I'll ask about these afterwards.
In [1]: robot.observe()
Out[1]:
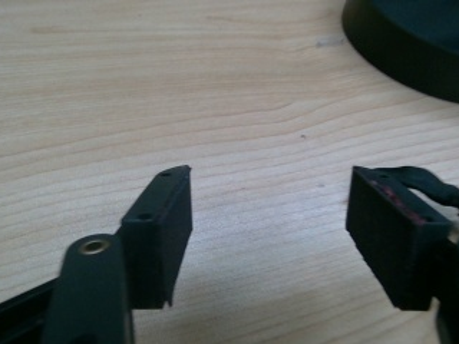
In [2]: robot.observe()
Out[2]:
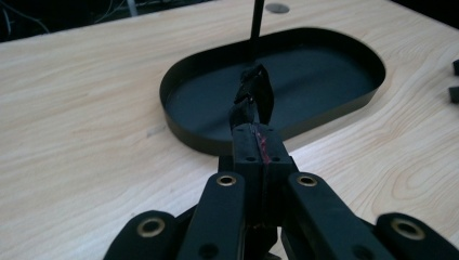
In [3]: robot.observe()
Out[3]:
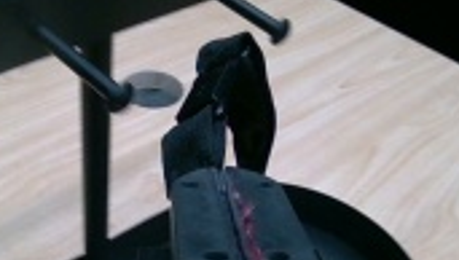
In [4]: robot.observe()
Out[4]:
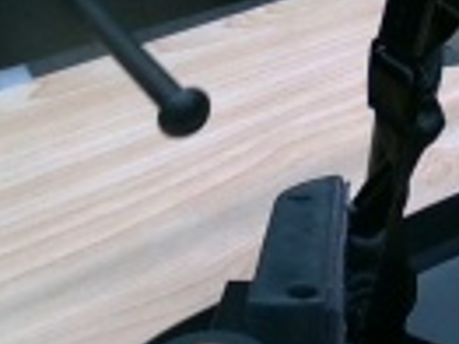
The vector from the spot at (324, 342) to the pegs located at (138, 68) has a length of 6.6 cm.
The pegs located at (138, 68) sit 12.6 cm from the camera.
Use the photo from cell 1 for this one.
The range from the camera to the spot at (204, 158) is 15.7 cm.
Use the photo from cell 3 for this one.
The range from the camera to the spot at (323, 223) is 36.0 cm.
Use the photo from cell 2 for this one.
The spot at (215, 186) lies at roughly 6.8 cm from the camera.
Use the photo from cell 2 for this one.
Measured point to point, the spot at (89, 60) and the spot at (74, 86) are 5.7 cm apart.
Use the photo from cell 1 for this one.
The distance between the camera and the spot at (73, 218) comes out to 13.7 cm.
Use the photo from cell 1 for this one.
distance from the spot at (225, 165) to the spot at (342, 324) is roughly 8.5 cm
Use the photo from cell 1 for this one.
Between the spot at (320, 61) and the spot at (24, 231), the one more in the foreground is the spot at (24, 231).
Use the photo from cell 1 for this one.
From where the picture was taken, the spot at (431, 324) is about 11.4 cm away.
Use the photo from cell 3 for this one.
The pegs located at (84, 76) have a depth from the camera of 14.6 cm.
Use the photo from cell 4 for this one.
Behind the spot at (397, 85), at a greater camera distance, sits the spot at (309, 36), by 29.0 cm.
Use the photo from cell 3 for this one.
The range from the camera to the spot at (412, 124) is 47.3 cm.
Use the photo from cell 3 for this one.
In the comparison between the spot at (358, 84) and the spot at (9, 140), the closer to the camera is the spot at (9, 140).
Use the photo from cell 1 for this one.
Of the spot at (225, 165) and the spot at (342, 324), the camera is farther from the spot at (225, 165).
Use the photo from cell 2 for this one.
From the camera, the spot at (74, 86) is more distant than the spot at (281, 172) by 22.4 cm.
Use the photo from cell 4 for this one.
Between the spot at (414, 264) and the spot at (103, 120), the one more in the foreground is the spot at (414, 264).
